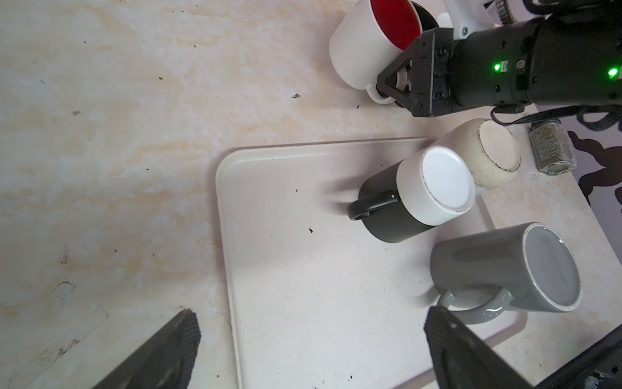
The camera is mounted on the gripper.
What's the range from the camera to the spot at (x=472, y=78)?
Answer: 0.198 meters
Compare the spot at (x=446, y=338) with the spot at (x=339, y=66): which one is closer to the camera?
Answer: the spot at (x=446, y=338)
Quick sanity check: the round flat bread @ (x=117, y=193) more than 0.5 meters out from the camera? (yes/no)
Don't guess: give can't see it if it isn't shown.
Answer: can't see it
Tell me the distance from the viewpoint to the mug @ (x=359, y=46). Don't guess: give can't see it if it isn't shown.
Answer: 0.280 meters
